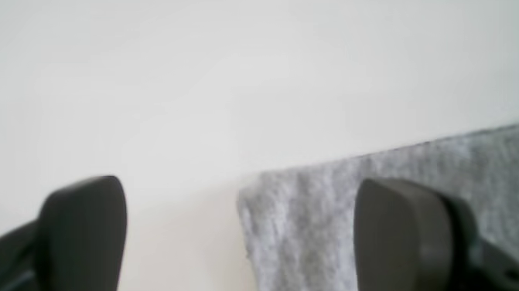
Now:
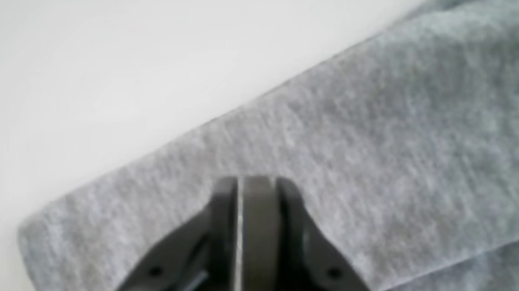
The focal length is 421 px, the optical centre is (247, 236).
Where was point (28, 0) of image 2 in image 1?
out of view
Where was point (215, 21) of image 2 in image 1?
out of view
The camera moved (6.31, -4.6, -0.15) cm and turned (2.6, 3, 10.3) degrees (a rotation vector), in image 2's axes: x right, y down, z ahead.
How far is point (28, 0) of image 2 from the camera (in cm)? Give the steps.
Same point in image 1: out of view, so can't triangulate
Depth by eye ≈ 19.1 cm
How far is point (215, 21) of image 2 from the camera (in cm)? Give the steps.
Same point in image 1: out of view, so can't triangulate
Depth by eye ≈ 16.4 cm
